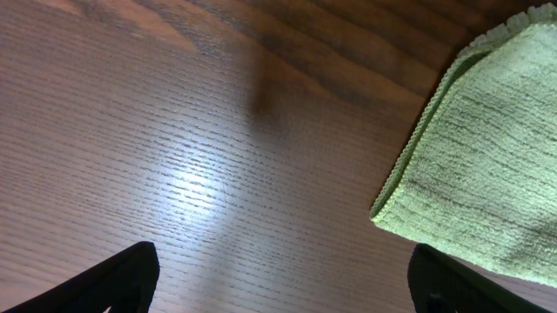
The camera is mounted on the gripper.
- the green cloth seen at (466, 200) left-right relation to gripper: Right
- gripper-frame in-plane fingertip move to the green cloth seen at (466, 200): Right by 10.8 cm, then down by 2.2 cm
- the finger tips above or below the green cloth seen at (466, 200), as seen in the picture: Below
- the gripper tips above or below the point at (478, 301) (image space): Above
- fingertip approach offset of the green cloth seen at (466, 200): 6.4 cm
